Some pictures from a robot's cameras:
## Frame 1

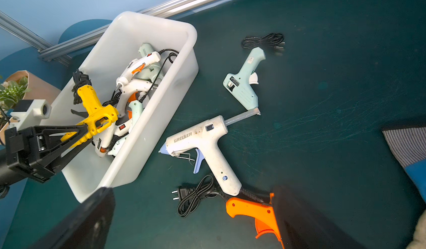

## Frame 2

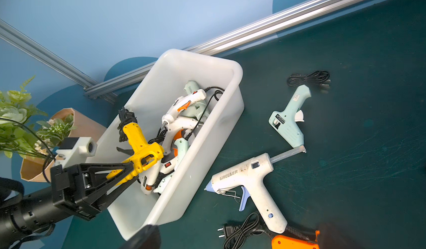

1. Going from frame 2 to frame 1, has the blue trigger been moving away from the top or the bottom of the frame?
The bottom.
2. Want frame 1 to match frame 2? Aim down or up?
Up.
